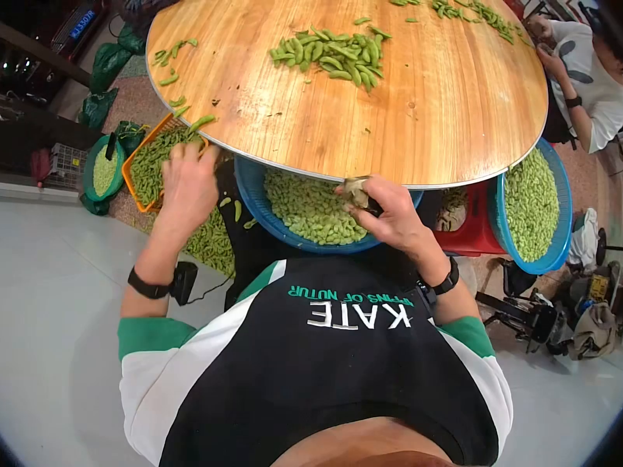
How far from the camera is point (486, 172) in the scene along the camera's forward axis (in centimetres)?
33.5

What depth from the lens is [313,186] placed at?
1.716 feet

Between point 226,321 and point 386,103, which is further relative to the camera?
point 386,103

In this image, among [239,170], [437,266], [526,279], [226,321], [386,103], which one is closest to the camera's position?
[226,321]

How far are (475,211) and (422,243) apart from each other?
515mm

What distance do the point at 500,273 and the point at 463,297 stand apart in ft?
3.73

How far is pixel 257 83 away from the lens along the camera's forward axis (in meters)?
0.34

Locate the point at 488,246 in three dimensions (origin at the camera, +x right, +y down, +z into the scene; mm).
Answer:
(567, 47, 613)

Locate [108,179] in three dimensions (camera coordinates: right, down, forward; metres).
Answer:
(-1.178, -0.302, 0.990)

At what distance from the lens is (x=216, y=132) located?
0.35 m

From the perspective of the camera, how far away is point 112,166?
970 mm

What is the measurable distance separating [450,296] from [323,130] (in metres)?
0.32

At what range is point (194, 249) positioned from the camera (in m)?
1.06

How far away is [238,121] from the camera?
34.7 centimetres

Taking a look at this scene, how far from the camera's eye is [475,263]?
1.06 metres

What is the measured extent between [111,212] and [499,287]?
2.33 meters

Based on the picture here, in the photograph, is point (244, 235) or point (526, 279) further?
point (526, 279)

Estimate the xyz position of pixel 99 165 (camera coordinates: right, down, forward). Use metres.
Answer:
(-1.265, -0.395, 0.964)

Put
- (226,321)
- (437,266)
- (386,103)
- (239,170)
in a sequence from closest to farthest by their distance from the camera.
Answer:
(226,321) < (437,266) < (386,103) < (239,170)

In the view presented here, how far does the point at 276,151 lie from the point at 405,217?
0.692ft

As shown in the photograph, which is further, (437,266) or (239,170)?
(239,170)

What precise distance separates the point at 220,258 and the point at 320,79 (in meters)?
0.89

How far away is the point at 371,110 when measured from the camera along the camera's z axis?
33.8 cm
